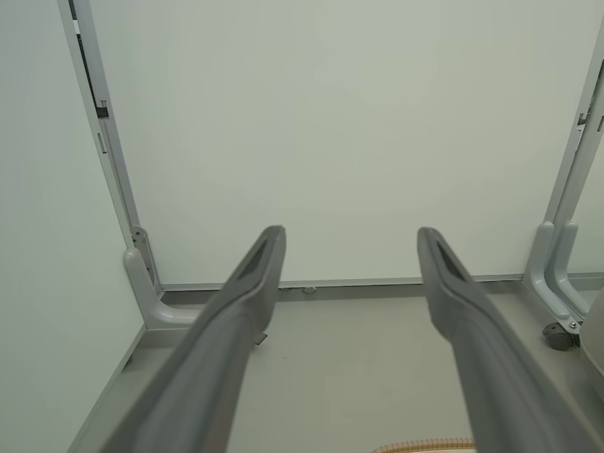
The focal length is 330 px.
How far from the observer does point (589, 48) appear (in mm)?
569

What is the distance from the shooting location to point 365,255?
793 mm

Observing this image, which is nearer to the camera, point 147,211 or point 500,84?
point 500,84

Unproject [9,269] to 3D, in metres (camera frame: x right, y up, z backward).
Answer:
(-0.338, -0.050, -0.411)

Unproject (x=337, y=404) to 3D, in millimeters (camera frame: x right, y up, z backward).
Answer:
(68, -336, -621)

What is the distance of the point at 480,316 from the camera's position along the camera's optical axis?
70 millimetres

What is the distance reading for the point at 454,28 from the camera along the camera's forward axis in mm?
566

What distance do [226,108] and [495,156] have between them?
56.9cm

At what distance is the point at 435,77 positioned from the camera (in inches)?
23.87

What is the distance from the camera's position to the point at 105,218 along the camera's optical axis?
59.2cm

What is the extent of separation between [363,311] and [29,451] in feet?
2.110

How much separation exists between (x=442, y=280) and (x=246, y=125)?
0.631m

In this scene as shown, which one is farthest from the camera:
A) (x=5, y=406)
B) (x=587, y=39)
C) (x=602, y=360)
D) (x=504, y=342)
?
(x=587, y=39)

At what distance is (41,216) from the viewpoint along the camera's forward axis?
1.498 ft

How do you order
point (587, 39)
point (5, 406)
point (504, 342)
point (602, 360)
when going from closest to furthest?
point (504, 342) < point (5, 406) < point (602, 360) < point (587, 39)

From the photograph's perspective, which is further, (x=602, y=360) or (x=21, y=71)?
(x=602, y=360)

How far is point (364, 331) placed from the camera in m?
0.775

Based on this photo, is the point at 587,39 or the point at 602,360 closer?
the point at 602,360

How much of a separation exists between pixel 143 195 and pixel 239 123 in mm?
262

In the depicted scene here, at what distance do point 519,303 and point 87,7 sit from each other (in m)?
1.130

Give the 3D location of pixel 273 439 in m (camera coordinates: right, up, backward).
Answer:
(-0.048, -0.367, -0.577)

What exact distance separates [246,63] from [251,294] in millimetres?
618

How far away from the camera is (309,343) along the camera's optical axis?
2.477 ft
